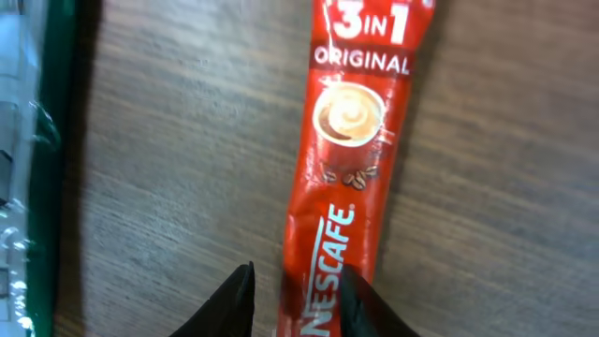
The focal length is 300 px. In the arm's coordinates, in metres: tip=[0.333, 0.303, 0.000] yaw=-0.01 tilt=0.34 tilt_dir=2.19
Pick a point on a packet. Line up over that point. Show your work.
Packet: pixel (367, 31)
Where the gripper would land: (295, 279)
Gap right in the image ≈ 0.019 m
Gap up in the image ≈ 0.071 m
Image right, in the arm's axes = (cos(yaw), sin(yaw)) = (cos(-0.01), sin(-0.01)) = (1.000, -0.010)
Image up, in the arm's axes = (-sin(yaw), cos(yaw)) = (0.010, 1.000)
Move = gap right × image right + gap up × image up = 0.019 × (1.000, -0.010) + 0.071 × (0.010, 1.000) = (0.020, 0.071) m
Goal = tip + move = (0.333, 0.303) + (0.020, 0.071) = (0.353, 0.374) m
Distance to move = √(0.020² + 0.071²) = 0.074 m
Lined up before the move (within 0.02 m)? 0.074 ≥ 0.02, so no
